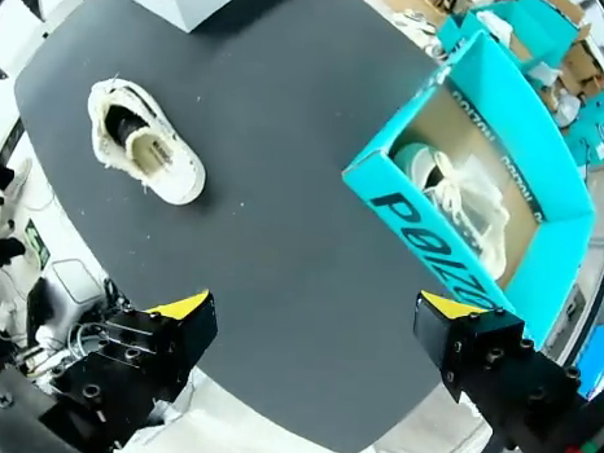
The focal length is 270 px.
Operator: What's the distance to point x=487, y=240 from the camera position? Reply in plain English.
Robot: 36.0 centimetres, roughly.
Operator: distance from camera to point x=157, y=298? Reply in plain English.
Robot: Maybe 36.8 centimetres.
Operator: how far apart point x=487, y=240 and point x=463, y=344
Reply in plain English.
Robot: About 37.4 centimetres apart.
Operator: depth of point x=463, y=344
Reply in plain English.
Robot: Estimated at 7.3 centimetres.
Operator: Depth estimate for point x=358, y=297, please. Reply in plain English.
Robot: The depth is 39.6 centimetres.
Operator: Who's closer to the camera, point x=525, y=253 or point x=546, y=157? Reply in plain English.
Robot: That would be point x=546, y=157.
